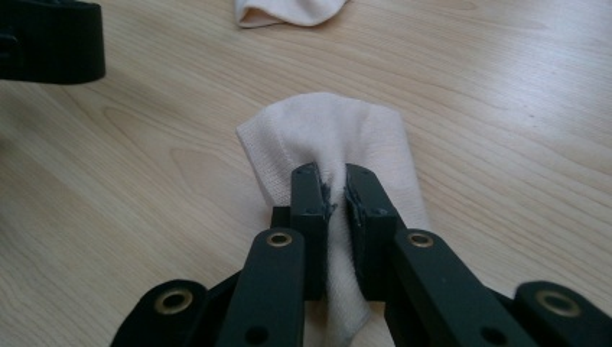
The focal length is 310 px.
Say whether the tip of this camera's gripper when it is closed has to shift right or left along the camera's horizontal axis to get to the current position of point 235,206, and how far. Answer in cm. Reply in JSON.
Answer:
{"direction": "left", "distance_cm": 4.3}

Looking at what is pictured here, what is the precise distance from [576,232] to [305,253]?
14.5 centimetres

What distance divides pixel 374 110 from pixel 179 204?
10.4 cm

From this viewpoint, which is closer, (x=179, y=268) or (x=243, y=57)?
(x=179, y=268)

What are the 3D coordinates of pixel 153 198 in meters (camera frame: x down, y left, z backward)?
(0.012, 0.077, -0.159)

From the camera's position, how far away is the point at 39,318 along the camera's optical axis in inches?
5.15

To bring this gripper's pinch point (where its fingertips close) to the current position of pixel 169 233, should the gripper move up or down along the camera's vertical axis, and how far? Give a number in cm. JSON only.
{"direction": "down", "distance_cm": 2.0}

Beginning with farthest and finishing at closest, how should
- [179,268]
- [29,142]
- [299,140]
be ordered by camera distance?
[29,142], [179,268], [299,140]

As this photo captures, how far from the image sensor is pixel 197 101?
193 millimetres

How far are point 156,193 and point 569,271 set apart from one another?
19.5 centimetres

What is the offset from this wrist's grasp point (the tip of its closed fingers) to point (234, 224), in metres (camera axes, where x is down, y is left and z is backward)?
(0.016, 0.043, -0.038)

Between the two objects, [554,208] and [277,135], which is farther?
[554,208]

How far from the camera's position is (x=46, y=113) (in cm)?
19.2

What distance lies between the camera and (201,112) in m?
0.189

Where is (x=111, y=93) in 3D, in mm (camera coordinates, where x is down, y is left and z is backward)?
(-52, 124, -200)

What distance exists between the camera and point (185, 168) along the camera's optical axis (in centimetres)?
16.8

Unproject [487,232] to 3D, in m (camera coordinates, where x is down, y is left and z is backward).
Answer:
(0.027, -0.085, -0.145)

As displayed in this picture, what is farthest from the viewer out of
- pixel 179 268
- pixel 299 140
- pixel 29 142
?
pixel 29 142

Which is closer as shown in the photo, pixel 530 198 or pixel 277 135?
pixel 277 135

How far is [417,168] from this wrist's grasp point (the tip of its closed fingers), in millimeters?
73

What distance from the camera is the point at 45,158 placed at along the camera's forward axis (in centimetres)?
17.4

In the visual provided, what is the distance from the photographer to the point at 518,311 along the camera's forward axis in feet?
0.188

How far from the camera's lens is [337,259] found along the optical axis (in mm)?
88

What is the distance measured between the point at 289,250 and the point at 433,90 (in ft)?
0.538

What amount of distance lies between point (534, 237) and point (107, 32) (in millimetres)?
302

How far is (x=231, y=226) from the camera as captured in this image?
0.150 m

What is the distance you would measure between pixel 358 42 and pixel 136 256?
189 millimetres
